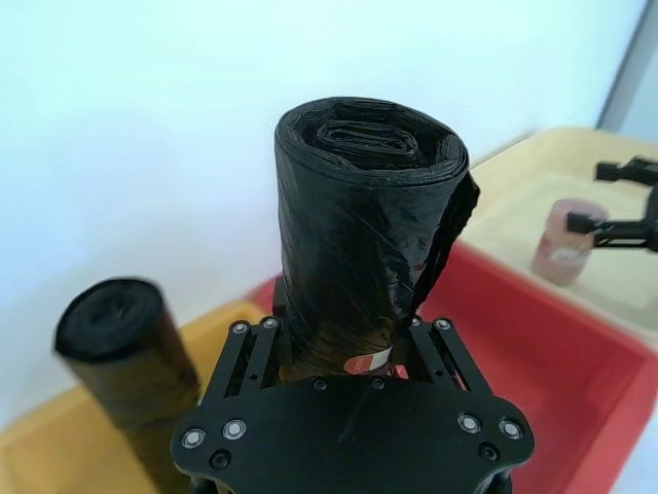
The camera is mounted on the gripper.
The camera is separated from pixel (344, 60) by 28.1 centimeters.
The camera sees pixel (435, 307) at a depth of 40.3 centimeters.
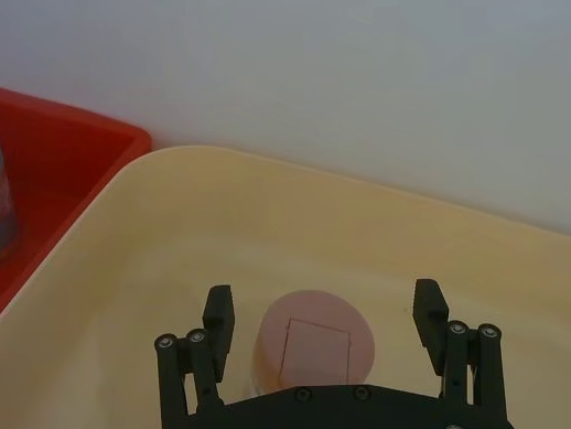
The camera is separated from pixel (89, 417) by 21.3 centimeters.
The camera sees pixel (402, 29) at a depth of 21.1 centimeters.
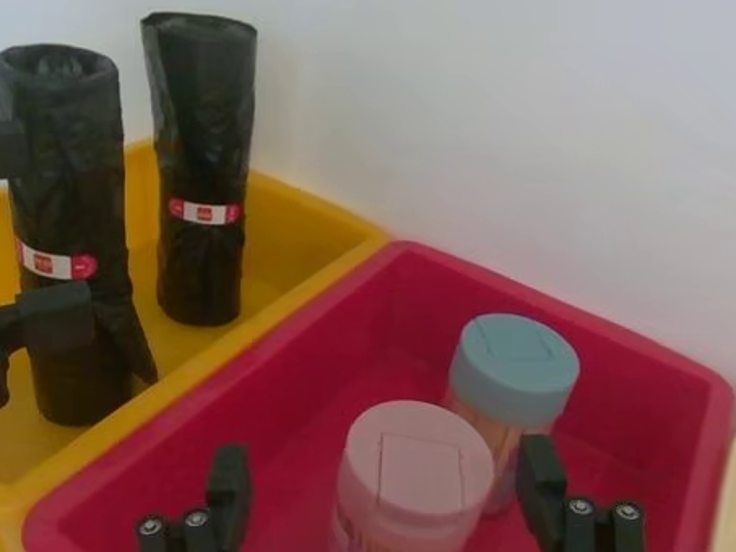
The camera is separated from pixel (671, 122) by 27.0 centimeters.
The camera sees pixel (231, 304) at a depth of 36.4 centimeters.
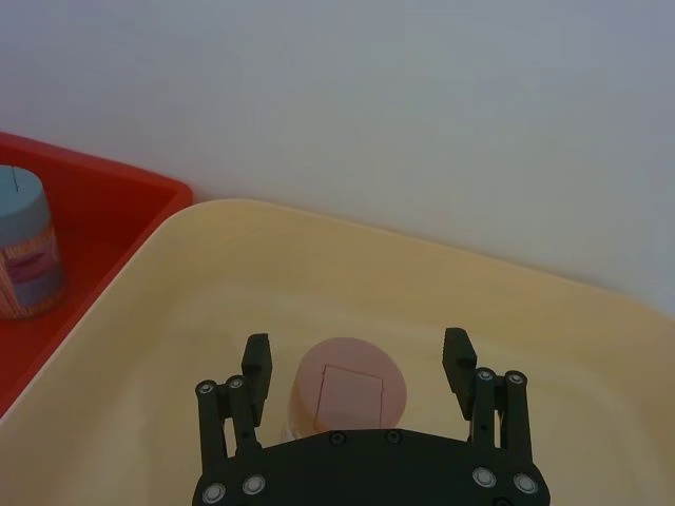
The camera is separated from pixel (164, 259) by 23.5 centimeters.
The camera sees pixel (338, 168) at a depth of 25.9 centimeters.
